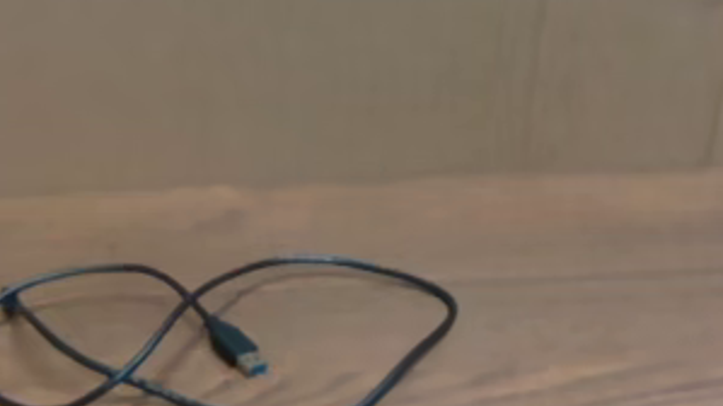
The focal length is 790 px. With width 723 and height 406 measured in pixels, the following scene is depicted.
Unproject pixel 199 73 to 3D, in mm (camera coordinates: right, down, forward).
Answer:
(-120, -94, 586)

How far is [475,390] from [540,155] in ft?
0.944

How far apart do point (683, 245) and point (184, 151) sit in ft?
1.189

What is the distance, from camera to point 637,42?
597 mm

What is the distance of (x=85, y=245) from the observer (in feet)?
1.745

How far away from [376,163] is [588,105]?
6.54 inches

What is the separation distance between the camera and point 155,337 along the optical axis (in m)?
0.406

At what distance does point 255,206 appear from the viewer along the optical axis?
0.585 metres

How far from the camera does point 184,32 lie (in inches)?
22.59

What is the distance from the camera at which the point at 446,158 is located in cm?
62.5

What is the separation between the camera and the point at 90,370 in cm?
40.1

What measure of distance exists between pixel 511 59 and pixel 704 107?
15.7cm

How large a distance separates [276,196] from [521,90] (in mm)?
199

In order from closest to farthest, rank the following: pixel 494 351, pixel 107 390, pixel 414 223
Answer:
pixel 107 390 < pixel 494 351 < pixel 414 223

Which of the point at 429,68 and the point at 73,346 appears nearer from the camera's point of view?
the point at 73,346

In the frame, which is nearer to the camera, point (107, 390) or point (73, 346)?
point (107, 390)

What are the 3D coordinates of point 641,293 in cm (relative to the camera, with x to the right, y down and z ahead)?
(16.3, 5.4, 46.5)

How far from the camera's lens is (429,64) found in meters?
0.593

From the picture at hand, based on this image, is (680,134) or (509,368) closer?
(509,368)

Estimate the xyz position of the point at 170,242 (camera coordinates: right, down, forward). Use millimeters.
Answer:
(-131, 28, 534)

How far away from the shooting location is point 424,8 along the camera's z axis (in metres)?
0.577

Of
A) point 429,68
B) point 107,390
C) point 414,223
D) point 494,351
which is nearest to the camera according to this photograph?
point 107,390

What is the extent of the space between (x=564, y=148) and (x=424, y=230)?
0.155 metres
